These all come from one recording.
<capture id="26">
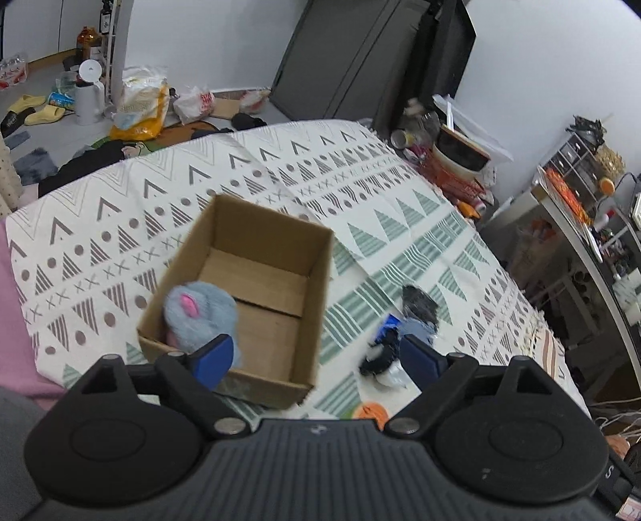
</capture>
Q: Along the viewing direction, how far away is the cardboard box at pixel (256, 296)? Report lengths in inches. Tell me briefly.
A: About 14.3 inches.
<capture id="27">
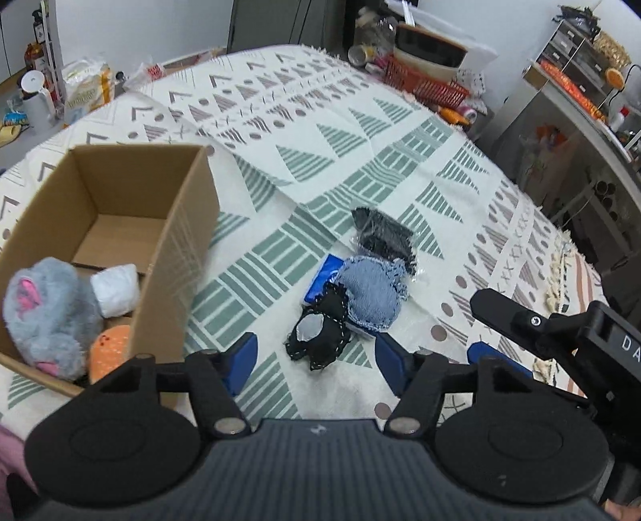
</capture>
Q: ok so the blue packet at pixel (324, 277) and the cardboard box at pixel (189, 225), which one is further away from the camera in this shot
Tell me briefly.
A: The blue packet, by depth.
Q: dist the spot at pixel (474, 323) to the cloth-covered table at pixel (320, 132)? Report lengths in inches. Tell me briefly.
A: Around 12.5 inches, point to point.
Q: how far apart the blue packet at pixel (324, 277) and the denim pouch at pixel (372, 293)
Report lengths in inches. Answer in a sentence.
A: That's roughly 1.7 inches.
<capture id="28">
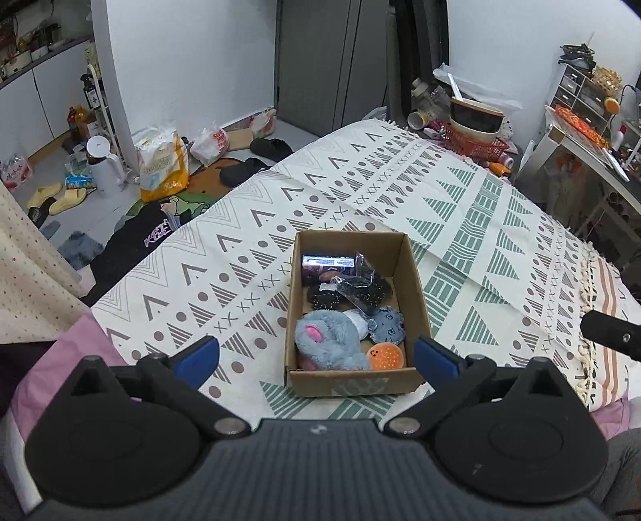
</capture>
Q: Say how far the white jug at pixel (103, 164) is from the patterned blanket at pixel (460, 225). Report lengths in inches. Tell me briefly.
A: About 53.8 inches apart.
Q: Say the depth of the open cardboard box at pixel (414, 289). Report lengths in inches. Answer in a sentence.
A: I'd estimate 13.9 inches.
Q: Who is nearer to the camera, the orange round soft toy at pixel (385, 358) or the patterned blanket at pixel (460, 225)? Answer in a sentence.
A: The orange round soft toy is the nearer one.
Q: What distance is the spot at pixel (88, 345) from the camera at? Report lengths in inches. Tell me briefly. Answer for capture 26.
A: Estimated at 9.9 inches.
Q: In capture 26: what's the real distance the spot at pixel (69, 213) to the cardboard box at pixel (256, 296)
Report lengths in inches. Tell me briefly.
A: Best guess: 12.1 inches.
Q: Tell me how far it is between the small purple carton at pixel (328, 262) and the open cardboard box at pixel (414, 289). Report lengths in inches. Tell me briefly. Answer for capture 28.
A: Roughly 4.7 inches in a straight line.
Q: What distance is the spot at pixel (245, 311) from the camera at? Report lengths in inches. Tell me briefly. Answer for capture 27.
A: Maybe 9.6 inches.
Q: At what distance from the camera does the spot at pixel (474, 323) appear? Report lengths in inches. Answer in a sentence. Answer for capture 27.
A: I'd say 11.5 inches.
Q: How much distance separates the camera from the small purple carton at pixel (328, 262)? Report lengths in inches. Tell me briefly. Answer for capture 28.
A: 15.9 inches.
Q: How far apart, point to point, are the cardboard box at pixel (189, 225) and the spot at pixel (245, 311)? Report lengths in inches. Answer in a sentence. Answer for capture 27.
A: It's about 3.5 inches.
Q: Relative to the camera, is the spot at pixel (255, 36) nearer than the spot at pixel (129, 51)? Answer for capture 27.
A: no
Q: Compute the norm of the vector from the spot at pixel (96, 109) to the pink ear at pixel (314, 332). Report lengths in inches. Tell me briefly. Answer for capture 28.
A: Just about 63.0 inches.
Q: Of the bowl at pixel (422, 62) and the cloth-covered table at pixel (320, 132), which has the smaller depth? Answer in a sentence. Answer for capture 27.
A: The cloth-covered table is in front.
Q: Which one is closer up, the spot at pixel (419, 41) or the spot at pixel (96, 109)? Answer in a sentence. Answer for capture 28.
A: The spot at pixel (419, 41) is the nearer one.
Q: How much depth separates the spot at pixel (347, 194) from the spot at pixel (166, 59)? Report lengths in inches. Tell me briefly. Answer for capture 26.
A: Roughly 14.7 inches.
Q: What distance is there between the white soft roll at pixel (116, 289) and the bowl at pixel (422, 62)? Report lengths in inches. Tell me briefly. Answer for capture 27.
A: ~24.2 inches
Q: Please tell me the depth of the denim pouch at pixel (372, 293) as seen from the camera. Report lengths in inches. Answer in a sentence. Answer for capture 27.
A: It's roughly 9.1 inches from the lens.
